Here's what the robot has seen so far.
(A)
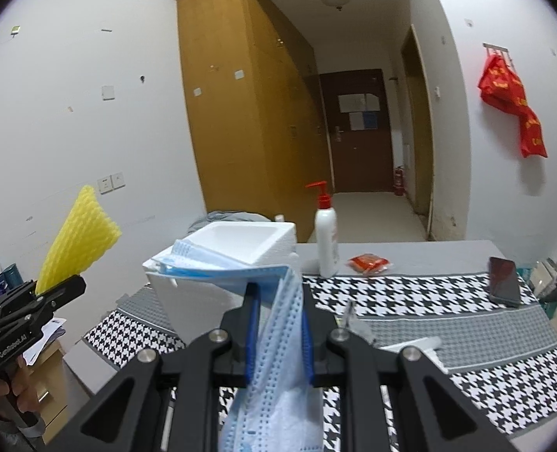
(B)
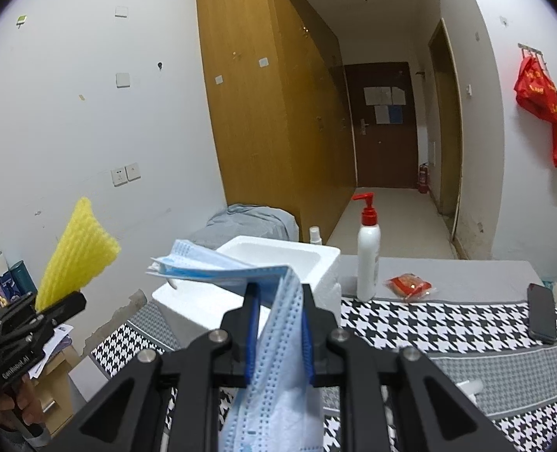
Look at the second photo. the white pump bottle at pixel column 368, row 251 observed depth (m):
0.37
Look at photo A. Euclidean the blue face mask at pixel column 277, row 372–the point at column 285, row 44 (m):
2.61
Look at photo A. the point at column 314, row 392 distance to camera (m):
0.08
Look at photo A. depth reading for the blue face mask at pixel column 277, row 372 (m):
0.08
